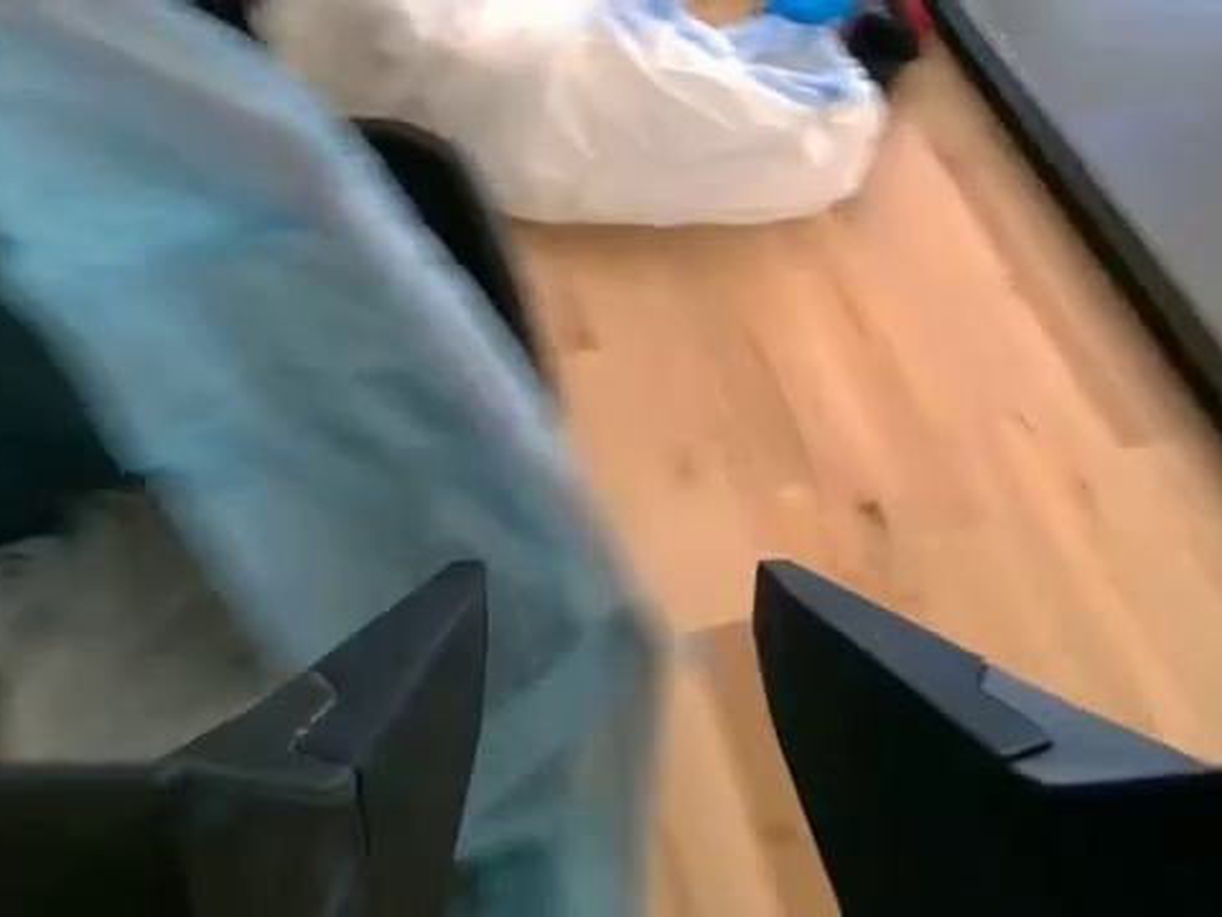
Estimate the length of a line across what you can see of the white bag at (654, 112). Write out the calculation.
Physical size ≈ 33.8 cm
Edges: (347, 112), (882, 112)
Apparent size = 882 − 347 = 535 px
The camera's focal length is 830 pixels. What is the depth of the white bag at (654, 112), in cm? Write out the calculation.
Distance = focal length × physical size / apparent size = 830 × 33.8 / 535 = 52.4 cm
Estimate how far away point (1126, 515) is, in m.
0.434
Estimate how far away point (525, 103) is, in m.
0.494
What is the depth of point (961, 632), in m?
0.410
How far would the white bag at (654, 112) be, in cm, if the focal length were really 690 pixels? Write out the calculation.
Distance = focal length × physical size / apparent size = 690 × 33.8 / 535 = 43.6 cm
